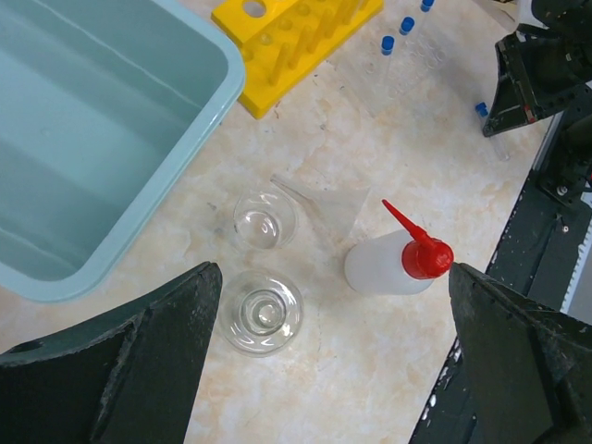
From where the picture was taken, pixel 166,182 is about 0.267 m away.
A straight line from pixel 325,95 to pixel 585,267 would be 0.419 m long.
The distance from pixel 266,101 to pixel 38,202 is 0.236 m.
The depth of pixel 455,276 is 0.137 m.
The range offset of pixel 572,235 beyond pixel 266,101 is 0.073 m.
